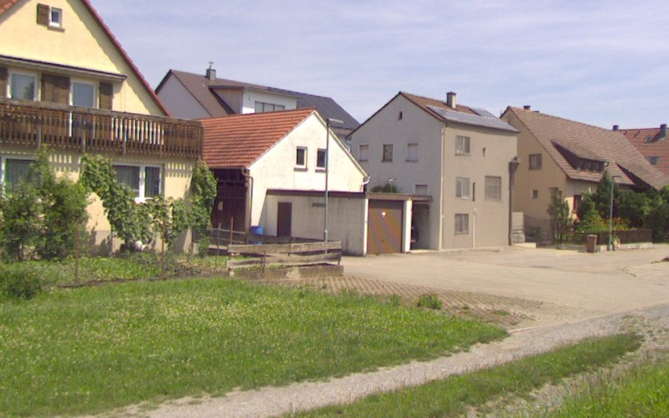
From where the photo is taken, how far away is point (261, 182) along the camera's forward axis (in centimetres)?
3071

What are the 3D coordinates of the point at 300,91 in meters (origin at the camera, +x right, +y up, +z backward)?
(-2.90, 9.46, -55.53)

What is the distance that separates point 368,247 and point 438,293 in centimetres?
1384

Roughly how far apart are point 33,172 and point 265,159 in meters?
12.9

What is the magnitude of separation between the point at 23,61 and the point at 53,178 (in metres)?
4.83

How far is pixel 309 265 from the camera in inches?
699

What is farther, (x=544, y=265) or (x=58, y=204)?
(x=544, y=265)

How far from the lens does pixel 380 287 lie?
51.5 ft

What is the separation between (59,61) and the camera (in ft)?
70.8

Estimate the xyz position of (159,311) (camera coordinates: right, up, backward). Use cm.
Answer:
(-277, -156, -1034)

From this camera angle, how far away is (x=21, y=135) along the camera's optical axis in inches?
731

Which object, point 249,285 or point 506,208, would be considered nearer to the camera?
point 249,285

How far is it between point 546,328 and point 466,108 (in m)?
40.0

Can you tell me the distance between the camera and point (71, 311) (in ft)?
32.2

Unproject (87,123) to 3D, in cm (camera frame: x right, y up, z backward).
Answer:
(-768, 255, -2006)

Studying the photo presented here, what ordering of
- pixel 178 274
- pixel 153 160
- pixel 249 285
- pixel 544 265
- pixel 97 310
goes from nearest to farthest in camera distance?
pixel 97 310, pixel 249 285, pixel 178 274, pixel 153 160, pixel 544 265

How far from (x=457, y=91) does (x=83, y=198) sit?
34.6m

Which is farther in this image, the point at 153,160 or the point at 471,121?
the point at 471,121

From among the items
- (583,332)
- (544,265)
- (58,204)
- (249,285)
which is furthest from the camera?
(544,265)

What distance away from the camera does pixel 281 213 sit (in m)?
30.2

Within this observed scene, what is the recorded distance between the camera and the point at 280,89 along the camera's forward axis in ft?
176

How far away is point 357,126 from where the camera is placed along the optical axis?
4778cm

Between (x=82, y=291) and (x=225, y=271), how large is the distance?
4162mm
